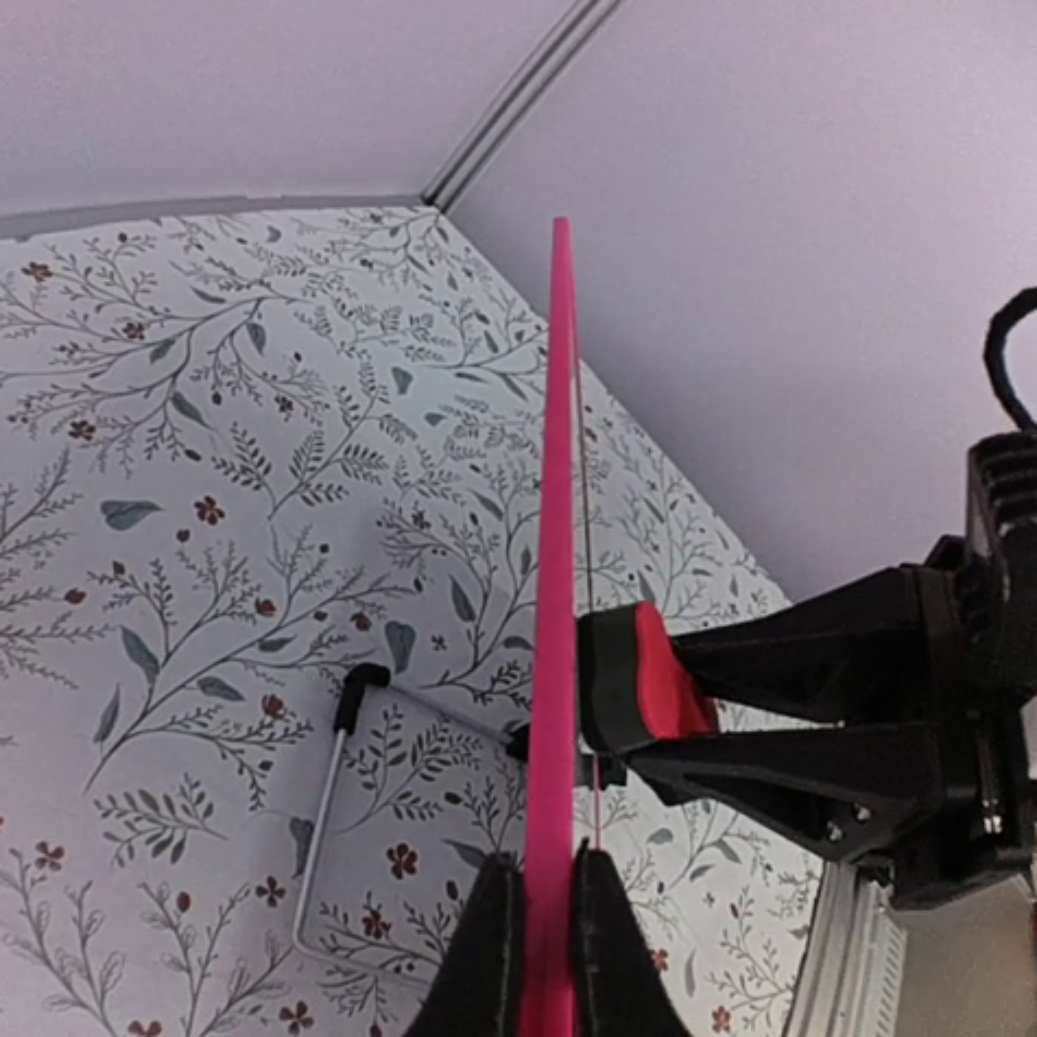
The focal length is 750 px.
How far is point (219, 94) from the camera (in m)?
0.448
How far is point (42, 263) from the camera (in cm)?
36.9
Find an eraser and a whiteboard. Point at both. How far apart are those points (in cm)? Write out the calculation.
Eraser: pixel (638, 677), depth ≈ 17.5 cm
Whiteboard: pixel (557, 535), depth ≈ 13.7 cm
Gap in the image plane ≈ 4.1 cm
Depth gap = 17.5 - 13.7 = 3.8 cm
Straight-line distance = √(gap in the image plane² + depth gap²) = √(4.1² + 3.8²) = 5.6 cm
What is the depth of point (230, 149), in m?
0.507
